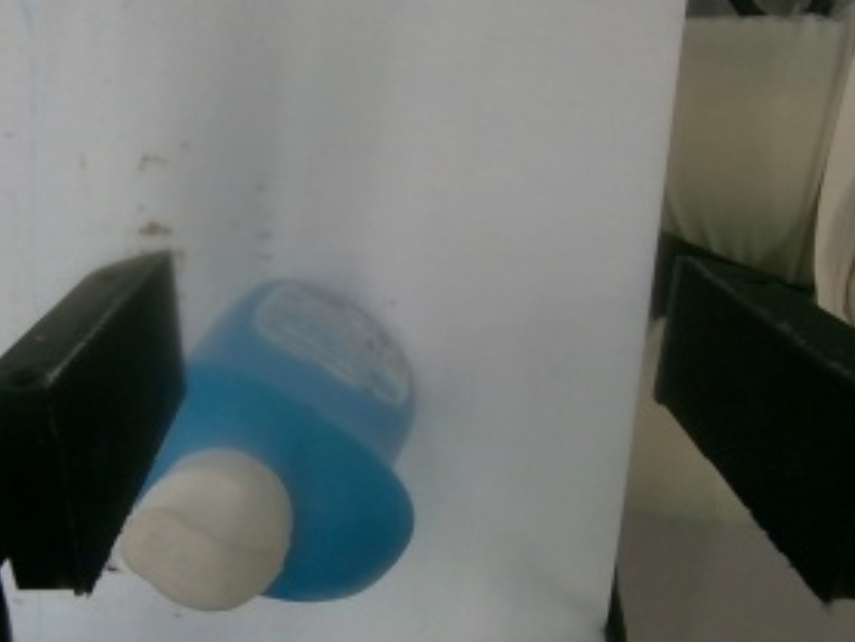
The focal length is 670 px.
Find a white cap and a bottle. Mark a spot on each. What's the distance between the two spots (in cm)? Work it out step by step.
White cap: pixel (208, 532), depth ≈ 13.6 cm
Bottle: pixel (276, 510), depth ≈ 14.6 cm
Difference in the image plane ≈ 1.3 cm
Depth difference = 14.6 − 13.6 = 1.0 cm
Total distance = √(difference in the image plane² + depth difference²) = √(1.3² + 1.0²) = 1.6 cm
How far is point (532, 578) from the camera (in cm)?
33.9
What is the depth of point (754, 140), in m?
0.421
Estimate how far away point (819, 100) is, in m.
0.405
